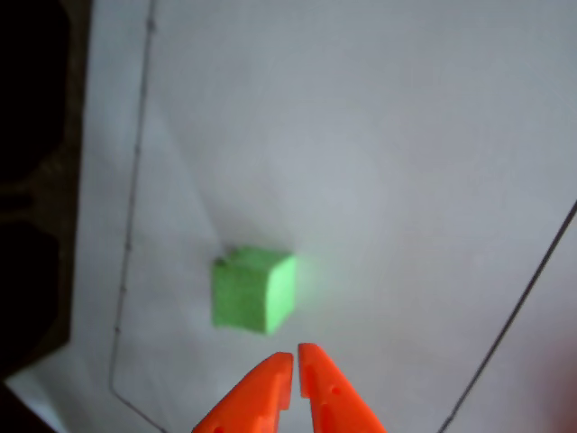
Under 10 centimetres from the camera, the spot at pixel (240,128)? Nope.
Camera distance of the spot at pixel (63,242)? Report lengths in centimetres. 22.0 centimetres.
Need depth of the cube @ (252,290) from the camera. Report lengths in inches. 5.9 inches.
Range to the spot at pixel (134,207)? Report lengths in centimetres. 20.9 centimetres.
